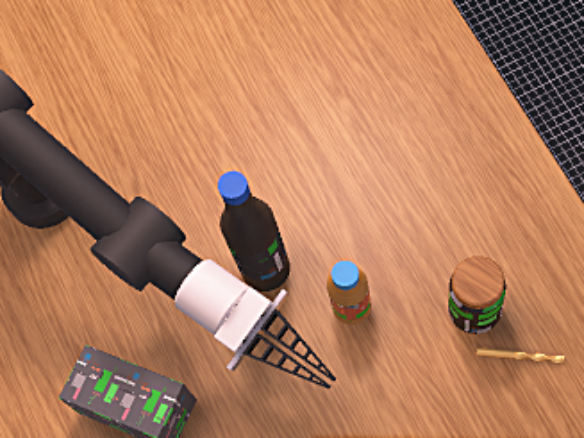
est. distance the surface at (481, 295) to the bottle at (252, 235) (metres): 0.26
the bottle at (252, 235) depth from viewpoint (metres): 1.18
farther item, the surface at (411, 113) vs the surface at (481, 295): surface at (411, 113)
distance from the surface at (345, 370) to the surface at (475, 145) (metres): 0.33
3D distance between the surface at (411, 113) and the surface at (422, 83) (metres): 0.05
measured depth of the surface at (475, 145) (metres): 1.36
